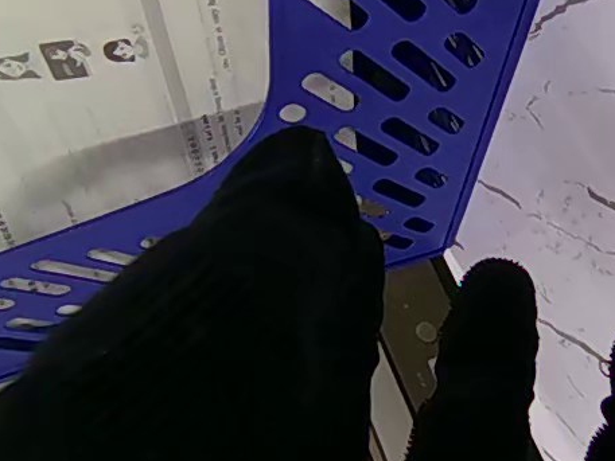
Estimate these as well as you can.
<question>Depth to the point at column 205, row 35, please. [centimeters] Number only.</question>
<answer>34.2</answer>
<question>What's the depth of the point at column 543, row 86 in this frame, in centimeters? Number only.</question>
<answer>32.4</answer>
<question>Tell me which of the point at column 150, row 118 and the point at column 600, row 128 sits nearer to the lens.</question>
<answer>point at column 600, row 128</answer>
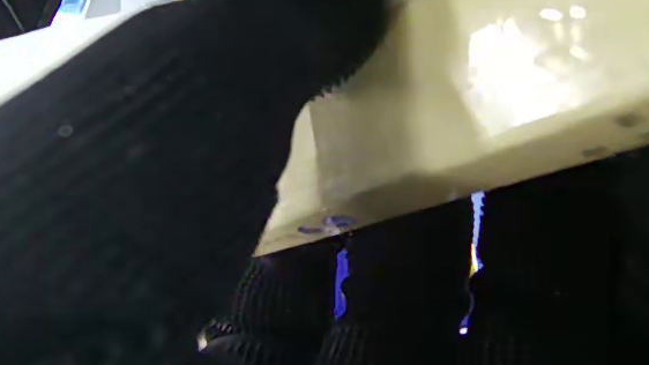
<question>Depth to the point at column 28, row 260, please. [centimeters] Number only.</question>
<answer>5.7</answer>
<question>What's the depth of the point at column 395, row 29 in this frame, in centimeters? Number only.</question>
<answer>8.9</answer>
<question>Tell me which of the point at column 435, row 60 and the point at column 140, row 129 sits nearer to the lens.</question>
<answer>point at column 140, row 129</answer>
